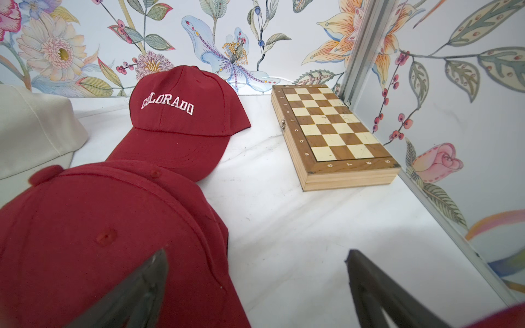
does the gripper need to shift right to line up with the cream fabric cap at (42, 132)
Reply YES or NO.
NO
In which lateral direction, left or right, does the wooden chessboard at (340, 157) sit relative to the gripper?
right
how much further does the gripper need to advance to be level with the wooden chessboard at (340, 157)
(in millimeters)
approximately 149mm
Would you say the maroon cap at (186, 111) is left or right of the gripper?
left
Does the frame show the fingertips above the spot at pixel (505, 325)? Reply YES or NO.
YES
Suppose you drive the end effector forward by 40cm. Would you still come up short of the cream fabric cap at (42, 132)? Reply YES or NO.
NO
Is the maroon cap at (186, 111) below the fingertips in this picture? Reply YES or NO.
NO
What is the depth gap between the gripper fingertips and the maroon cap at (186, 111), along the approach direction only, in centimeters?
approximately 19.2cm
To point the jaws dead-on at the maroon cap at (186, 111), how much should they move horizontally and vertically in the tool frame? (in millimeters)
left 99mm, up 27mm
